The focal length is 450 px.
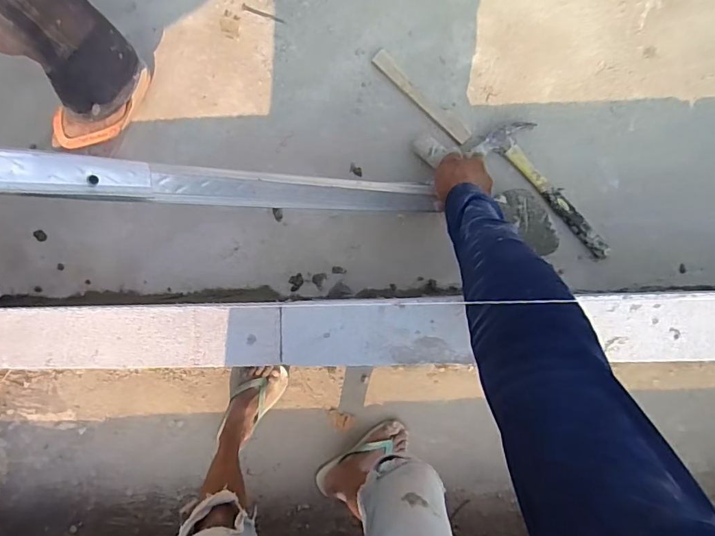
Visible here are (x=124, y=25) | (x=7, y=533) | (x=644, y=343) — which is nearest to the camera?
(x=644, y=343)

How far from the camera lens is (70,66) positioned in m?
0.551

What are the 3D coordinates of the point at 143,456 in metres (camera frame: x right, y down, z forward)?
(-0.594, 0.522, 1.199)

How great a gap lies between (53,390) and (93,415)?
13.5 cm

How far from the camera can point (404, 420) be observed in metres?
1.221

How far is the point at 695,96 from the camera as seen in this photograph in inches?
28.95

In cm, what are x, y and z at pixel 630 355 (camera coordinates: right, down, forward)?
(29.5, 9.6, 52.4)

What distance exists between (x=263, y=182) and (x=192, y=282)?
34.0 centimetres

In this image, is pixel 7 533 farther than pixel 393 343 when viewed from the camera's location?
Yes

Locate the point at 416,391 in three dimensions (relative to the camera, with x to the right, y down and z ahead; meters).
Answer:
(0.153, 0.329, 1.224)

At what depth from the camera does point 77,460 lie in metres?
1.193

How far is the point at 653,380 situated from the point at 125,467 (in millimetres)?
1413

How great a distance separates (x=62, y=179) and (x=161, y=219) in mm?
405

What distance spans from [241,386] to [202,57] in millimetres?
797

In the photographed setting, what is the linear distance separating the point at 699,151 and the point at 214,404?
116.6cm

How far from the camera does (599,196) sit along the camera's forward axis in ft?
2.420

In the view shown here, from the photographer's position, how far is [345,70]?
74.5 cm

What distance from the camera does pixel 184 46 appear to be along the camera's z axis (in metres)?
0.743

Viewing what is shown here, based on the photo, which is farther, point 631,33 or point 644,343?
point 631,33

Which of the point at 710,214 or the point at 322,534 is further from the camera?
the point at 322,534

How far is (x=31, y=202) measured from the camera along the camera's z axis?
720mm

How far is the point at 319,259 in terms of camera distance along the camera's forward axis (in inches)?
28.85

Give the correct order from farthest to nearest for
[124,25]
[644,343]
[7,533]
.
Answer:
[7,533]
[124,25]
[644,343]
